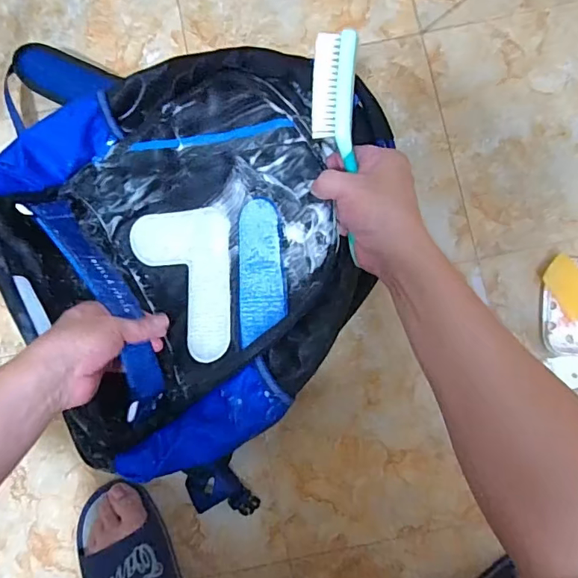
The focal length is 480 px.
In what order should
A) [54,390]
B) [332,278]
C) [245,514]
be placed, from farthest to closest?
[245,514] > [332,278] > [54,390]

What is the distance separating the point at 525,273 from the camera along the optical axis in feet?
1.907

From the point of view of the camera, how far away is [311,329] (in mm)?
469

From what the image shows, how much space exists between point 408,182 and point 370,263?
70 mm

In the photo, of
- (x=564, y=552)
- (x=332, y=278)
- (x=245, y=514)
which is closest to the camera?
(x=564, y=552)

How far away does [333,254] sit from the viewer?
424mm

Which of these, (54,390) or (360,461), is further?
(360,461)

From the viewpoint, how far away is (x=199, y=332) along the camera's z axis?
19.37 inches

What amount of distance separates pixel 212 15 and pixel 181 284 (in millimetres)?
363

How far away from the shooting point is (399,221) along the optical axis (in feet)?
1.193

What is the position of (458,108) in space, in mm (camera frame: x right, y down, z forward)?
(211, -226, 598)

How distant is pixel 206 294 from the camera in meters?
0.492

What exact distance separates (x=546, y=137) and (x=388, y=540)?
52.2 cm

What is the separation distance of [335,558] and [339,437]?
0.136 meters

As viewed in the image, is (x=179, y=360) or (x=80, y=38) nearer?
(x=179, y=360)

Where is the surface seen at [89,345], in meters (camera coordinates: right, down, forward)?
(-0.164, 0.046, 0.393)

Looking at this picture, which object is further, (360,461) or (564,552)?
(360,461)

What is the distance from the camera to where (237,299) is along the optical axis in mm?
471

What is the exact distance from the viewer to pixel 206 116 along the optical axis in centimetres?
48.4

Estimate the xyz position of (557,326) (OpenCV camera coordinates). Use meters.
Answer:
(0.320, 0.044, 0.583)

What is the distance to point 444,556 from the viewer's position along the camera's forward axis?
568 mm

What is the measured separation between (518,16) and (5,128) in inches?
26.49

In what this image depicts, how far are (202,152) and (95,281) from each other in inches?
6.58
